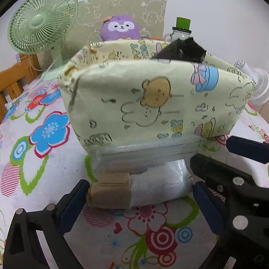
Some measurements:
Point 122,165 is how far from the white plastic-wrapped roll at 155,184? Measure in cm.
roughly 4.2 cm
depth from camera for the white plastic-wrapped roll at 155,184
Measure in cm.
roughly 10.0 cm
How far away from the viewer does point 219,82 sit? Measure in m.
roughly 0.079 m
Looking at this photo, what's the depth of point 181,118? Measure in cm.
roughly 10.4 cm
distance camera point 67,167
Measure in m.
roughly 0.129 m
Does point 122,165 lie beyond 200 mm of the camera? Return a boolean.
false
